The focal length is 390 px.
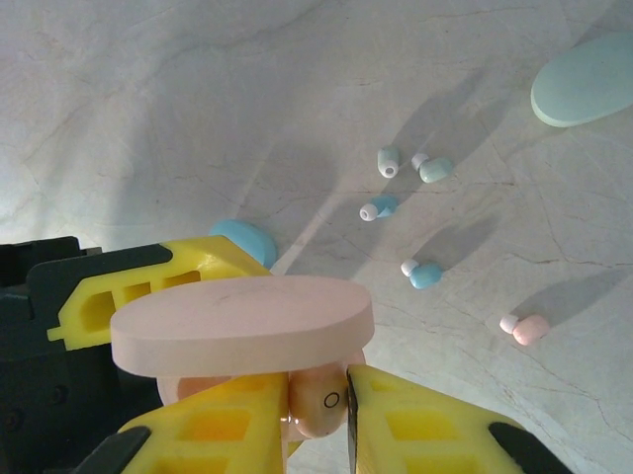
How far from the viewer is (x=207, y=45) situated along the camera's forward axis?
1.147 ft

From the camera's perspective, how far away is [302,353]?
0.072 metres

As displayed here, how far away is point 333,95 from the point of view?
0.300 meters

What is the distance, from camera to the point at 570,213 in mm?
238

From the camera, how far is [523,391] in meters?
0.254

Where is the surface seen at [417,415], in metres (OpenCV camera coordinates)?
(0.019, 0.032, 0.070)

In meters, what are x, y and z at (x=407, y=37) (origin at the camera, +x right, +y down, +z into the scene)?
(0.068, -0.143, 0.274)

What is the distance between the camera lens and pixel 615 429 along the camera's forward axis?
234 mm

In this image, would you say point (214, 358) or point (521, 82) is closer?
point (214, 358)

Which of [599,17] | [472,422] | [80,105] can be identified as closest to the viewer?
[472,422]

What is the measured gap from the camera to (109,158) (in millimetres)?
411

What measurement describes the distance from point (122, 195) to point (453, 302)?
13.35 inches

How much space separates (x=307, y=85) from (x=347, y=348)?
275mm

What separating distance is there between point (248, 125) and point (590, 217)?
26.0 centimetres

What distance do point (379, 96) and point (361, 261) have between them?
123mm

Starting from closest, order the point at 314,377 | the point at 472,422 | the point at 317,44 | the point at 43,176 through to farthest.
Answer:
1. the point at 472,422
2. the point at 314,377
3. the point at 317,44
4. the point at 43,176

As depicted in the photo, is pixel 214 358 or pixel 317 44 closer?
pixel 214 358

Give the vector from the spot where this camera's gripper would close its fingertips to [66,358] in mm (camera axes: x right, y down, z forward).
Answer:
(-84, 6, 37)

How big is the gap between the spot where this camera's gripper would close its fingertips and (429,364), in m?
0.212

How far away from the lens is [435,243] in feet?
0.898

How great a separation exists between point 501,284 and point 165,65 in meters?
0.351

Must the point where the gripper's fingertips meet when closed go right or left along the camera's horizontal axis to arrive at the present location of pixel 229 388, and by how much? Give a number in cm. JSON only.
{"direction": "left", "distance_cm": 1.8}

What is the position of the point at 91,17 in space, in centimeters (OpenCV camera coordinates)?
(-23.6, -23.7, 41.2)

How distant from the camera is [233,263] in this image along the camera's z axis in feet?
0.380

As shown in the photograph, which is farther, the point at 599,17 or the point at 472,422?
the point at 599,17

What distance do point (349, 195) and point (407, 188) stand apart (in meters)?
0.045

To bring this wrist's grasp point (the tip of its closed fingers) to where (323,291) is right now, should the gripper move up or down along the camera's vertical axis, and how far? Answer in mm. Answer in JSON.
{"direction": "up", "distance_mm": 23}
